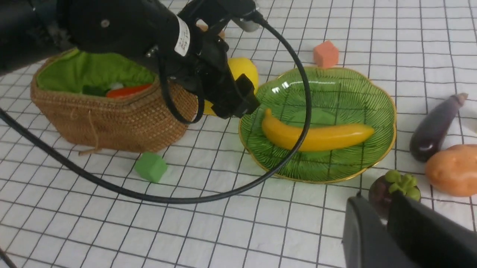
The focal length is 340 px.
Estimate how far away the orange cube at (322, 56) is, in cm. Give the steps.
Physical size: about 5.0 cm
Edge pixels: (314, 61), (337, 49)
Apparent size = sqrt((337 - 314)^2 + (61 - 49)^2) = 26 px
Depth = focal length * physical size / apparent size = 340 * 5.0 / 26 = 65.4 cm
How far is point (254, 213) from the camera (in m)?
0.515
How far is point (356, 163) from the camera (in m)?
0.531
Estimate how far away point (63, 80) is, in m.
0.635
